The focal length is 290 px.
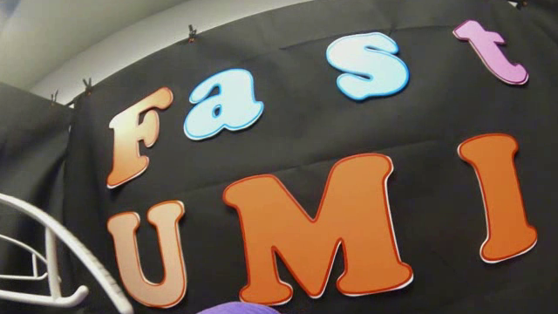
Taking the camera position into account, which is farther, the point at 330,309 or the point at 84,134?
the point at 84,134

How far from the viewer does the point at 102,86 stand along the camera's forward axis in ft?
3.783

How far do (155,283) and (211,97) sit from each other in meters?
0.652

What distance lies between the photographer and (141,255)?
71.5 cm

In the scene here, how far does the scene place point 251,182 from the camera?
2.198 feet

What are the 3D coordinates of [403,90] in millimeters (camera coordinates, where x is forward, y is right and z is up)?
(623, 299, 194)

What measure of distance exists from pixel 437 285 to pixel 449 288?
3.1 cm

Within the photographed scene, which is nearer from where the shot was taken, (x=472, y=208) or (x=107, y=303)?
(x=472, y=208)

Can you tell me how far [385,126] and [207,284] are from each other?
60.9 centimetres

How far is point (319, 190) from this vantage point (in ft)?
1.984

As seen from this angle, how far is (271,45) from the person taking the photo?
837mm

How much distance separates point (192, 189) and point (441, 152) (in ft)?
2.069

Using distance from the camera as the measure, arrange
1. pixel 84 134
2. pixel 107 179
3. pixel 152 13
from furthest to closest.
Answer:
1. pixel 152 13
2. pixel 84 134
3. pixel 107 179

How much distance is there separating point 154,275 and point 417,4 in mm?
1275

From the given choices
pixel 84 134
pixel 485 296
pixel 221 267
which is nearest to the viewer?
pixel 485 296

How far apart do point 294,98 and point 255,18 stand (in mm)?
489

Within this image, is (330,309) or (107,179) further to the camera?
(107,179)

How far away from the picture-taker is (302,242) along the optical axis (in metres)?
0.578

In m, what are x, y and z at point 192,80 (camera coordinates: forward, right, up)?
(0.907, -0.293, 0.306)

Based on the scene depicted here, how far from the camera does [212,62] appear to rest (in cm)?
90.9

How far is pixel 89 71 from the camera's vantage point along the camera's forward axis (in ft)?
6.417

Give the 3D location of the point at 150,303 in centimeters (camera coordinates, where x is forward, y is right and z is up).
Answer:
(64.7, -37.8, -46.6)

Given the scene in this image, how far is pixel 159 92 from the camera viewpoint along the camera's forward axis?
943mm
